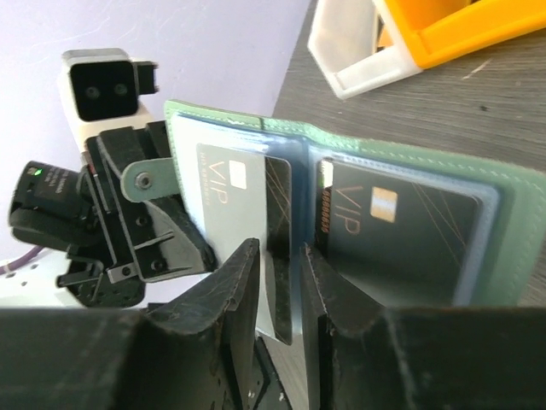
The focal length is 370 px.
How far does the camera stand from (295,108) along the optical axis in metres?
0.577

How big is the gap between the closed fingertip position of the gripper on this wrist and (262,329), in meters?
0.044

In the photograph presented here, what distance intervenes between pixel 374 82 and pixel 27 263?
376 mm

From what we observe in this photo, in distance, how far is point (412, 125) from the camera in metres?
0.327

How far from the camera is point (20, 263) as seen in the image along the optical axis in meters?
0.367

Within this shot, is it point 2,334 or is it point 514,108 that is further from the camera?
point 514,108

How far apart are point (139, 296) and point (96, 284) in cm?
4.1

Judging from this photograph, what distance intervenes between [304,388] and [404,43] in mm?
345

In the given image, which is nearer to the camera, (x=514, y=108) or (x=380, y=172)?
(x=380, y=172)

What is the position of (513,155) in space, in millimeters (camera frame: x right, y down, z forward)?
(157, -33, 233)

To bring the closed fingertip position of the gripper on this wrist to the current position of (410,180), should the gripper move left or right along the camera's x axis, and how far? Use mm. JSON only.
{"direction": "right", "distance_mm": 38}

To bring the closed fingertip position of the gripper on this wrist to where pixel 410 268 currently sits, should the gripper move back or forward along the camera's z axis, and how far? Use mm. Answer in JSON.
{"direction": "back", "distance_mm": 34}

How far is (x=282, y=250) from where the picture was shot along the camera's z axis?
0.144 m

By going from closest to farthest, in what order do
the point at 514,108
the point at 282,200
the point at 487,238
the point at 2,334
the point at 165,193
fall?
the point at 2,334 < the point at 487,238 < the point at 282,200 < the point at 165,193 < the point at 514,108

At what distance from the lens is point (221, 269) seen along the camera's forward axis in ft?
0.352

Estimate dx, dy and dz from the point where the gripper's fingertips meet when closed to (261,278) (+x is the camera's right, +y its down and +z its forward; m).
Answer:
(-0.007, 0.014, 0.007)

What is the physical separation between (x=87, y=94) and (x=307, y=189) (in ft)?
0.611

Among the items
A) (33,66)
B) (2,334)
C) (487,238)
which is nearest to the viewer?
(2,334)

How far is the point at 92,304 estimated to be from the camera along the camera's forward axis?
0.348 meters

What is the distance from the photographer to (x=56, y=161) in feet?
2.182

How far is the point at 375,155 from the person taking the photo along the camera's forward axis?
0.112m

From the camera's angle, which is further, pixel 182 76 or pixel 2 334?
pixel 182 76

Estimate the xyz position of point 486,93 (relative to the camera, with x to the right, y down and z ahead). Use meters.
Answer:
(0.156, -0.081, 0.261)

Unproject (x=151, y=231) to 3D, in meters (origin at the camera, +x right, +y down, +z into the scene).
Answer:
(-0.077, 0.016, 0.236)

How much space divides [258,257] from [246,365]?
0.040m

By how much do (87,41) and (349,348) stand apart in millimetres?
715

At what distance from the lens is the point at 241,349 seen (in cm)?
9.0
